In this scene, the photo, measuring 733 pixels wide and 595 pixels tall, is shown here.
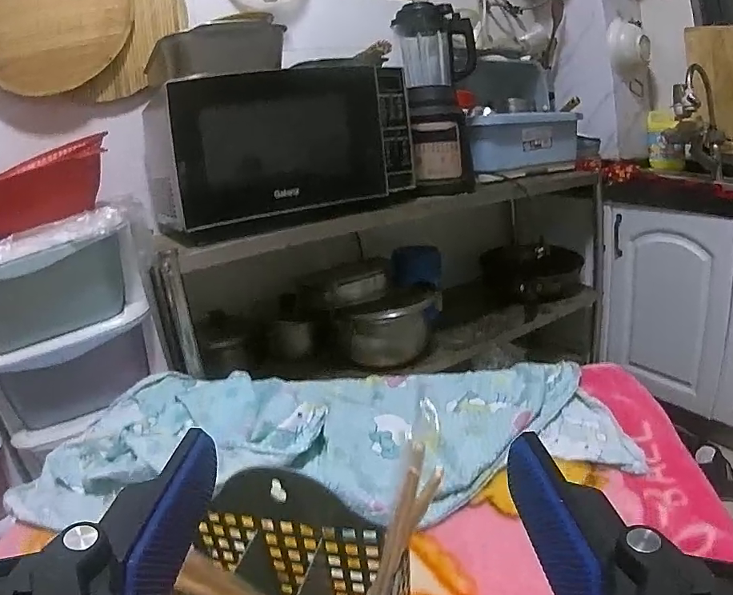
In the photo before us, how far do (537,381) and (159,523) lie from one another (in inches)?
23.95

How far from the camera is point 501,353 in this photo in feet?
3.938

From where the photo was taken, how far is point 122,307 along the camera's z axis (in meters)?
0.784

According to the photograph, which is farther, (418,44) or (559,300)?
(559,300)

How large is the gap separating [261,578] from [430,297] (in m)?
0.788

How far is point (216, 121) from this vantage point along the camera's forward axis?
746mm

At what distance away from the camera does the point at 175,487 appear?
89mm

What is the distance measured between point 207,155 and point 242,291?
19.55 inches

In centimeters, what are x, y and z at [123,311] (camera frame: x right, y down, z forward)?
(-42.0, 2.2, 77.8)

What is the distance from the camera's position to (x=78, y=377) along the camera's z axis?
2.481ft

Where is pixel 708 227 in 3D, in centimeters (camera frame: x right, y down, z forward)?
(88.6, -18.9, 104.1)

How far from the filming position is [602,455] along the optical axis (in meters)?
0.478

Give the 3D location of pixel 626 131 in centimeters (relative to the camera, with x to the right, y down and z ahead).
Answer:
(91.8, -59.3, 149.3)

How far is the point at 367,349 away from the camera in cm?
103.5

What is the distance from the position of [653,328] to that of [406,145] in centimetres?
91.4

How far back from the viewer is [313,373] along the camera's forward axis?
1.057 m

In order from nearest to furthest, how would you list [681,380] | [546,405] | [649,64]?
[546,405] → [681,380] → [649,64]

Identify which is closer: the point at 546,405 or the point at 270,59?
the point at 546,405

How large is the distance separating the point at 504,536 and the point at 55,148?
1.109 metres

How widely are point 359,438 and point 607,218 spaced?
1134 mm

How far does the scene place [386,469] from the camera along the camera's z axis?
0.494 metres

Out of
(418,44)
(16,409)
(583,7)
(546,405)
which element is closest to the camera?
(546,405)

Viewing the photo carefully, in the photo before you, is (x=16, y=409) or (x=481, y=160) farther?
(x=481, y=160)
